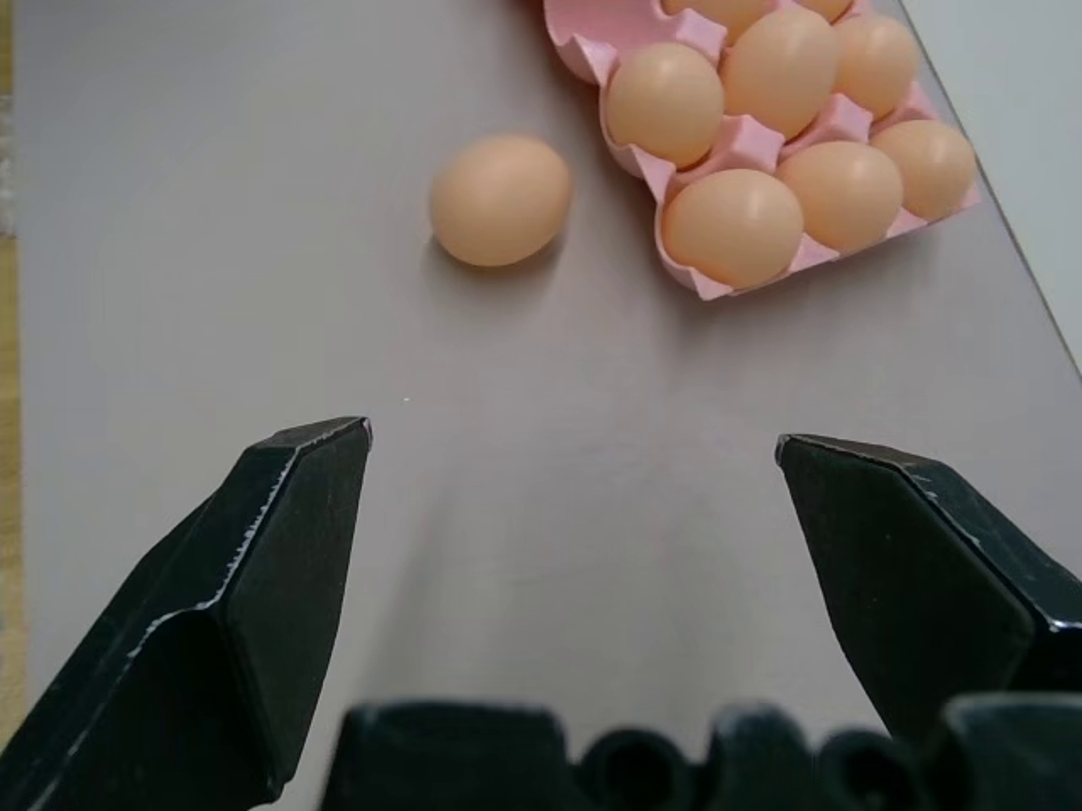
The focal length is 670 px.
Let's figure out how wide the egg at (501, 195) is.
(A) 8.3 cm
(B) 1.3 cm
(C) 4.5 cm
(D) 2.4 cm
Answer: C
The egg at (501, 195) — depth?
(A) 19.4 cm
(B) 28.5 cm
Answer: A
